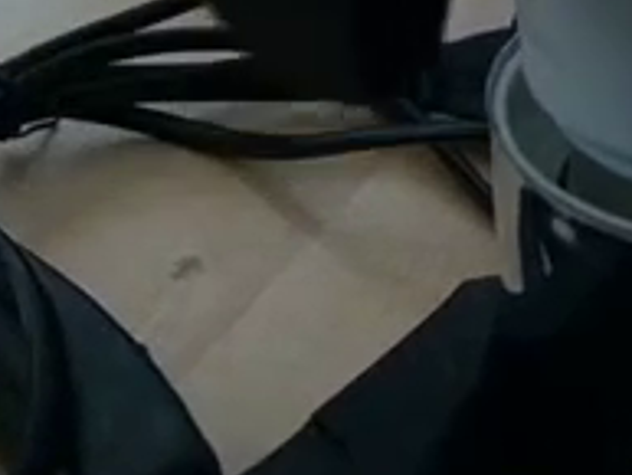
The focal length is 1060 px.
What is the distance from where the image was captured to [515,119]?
78mm

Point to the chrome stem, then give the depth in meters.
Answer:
(600, 407), 0.081 meters

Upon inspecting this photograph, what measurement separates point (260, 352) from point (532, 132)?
0.361ft

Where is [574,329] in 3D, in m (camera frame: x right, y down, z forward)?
(0.019, 0.007, 0.077)

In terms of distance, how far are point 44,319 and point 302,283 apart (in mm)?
53

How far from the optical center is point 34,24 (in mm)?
280

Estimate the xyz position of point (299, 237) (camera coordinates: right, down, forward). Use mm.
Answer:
(-2, 0, 202)

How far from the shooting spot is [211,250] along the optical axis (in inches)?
7.98

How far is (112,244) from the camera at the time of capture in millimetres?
209

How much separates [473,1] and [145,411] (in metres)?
0.163

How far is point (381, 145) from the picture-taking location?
215 millimetres

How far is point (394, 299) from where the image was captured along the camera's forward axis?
0.185 m

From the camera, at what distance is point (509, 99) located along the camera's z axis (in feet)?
0.261

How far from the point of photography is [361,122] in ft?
0.751

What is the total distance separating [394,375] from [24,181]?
15.7 cm
